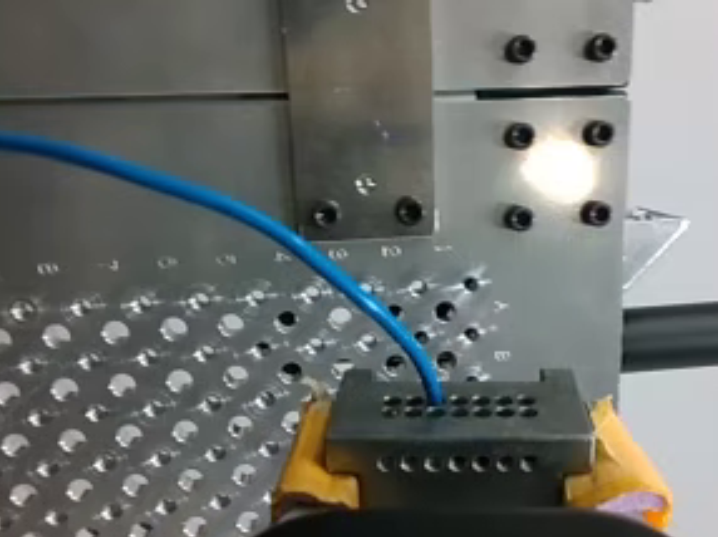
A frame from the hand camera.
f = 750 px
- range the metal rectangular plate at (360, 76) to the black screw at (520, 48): 5.8 centimeters.
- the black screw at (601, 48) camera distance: 27.4 centimeters.
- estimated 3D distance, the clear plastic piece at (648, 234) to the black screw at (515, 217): 6.4 centimeters.
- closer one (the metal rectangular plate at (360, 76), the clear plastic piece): The metal rectangular plate.
